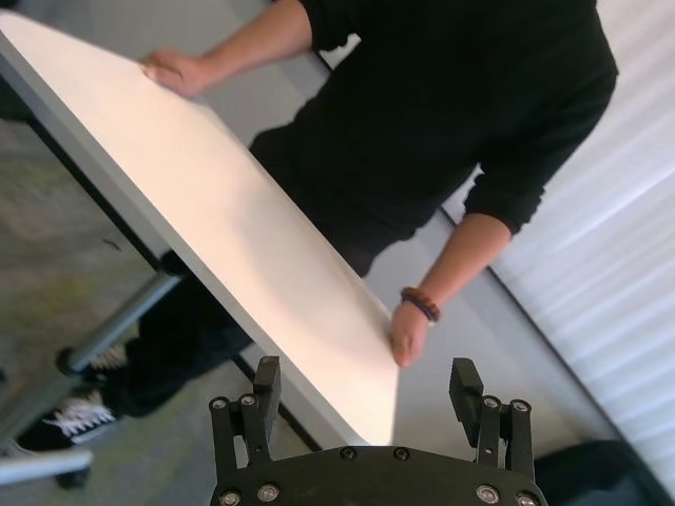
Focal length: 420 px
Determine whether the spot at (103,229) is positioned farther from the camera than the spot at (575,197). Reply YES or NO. YES
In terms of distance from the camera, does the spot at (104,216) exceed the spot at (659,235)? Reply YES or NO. YES
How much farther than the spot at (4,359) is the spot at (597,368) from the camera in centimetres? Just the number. 48
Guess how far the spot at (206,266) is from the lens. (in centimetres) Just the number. 39
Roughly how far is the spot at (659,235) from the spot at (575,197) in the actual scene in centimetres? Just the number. 31
